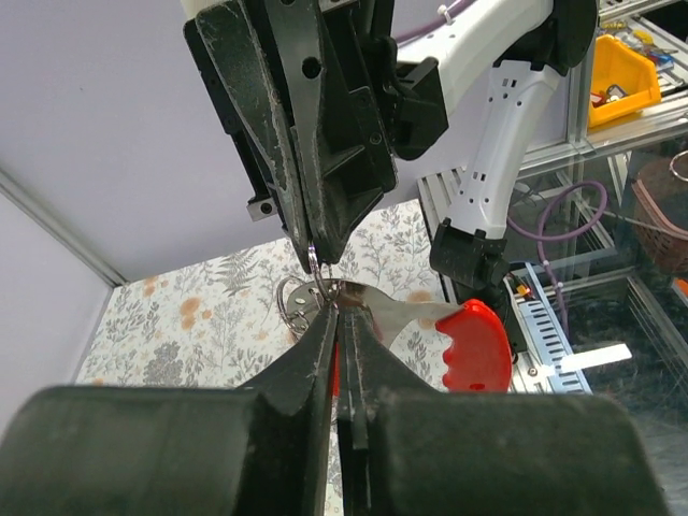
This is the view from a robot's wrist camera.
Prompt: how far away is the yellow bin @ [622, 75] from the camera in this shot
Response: 78.4 cm

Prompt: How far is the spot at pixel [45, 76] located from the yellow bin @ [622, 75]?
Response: 101.2 cm

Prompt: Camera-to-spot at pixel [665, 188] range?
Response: 63.4 cm

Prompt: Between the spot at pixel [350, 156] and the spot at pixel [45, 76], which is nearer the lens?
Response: the spot at pixel [350, 156]

